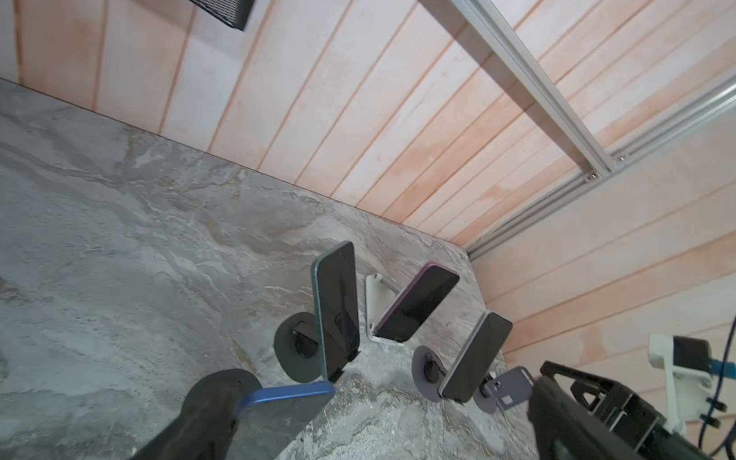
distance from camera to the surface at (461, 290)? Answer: It's 73.0 centimeters away.
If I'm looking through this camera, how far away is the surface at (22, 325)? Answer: Roughly 27.1 centimeters from the viewpoint.
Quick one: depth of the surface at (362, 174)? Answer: It's about 58.8 centimeters away.
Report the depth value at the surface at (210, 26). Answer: The camera is 36.3 centimeters from the surface at (210, 26).
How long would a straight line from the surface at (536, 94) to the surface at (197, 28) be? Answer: Best guess: 46.7 centimeters.
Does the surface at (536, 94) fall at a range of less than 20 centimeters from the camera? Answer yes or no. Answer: no
